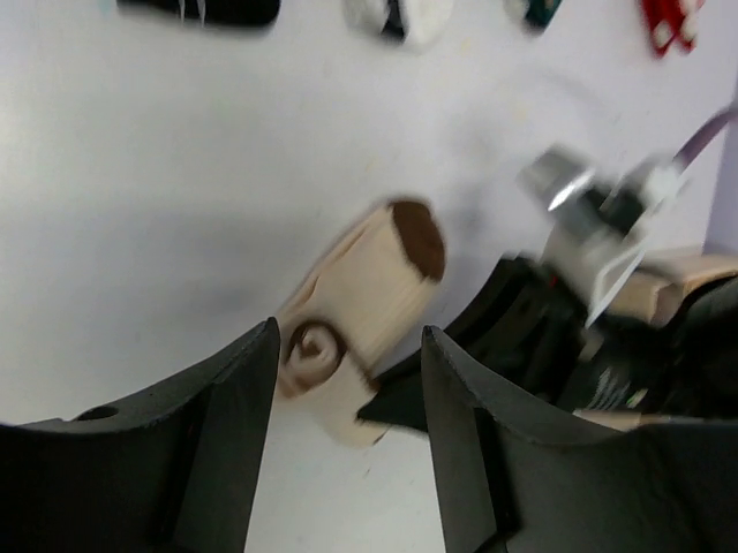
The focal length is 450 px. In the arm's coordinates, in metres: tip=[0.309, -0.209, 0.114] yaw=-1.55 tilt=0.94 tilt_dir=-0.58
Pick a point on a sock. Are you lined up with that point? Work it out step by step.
Sock: at (364, 294)
Spot straight below the gripper: (231, 288)
Error right in the picture ≈ 0.084 m
Error up in the picture ≈ -0.013 m
Picture right, in the arm's axes = (cos(yaw), sin(yaw)) = (cos(-1.55), sin(-1.55)) = (0.021, -1.000)
Picture up, in the arm's axes = (-sin(yaw), cos(yaw)) = (1.000, 0.021)
Move = error right * picture right + error up * picture up = 0.084 * (0.021, -1.000) + (-0.013) * (1.000, 0.021) = (-0.011, -0.084) m
New position = tip + move = (0.309, -0.209) + (-0.011, -0.084) = (0.298, -0.293) m
Distance to move = sqrt((-0.011)^2 + (-0.084)^2) = 0.085 m
Lined up (within 0.02 m)? 0.085 >= 0.02, so no
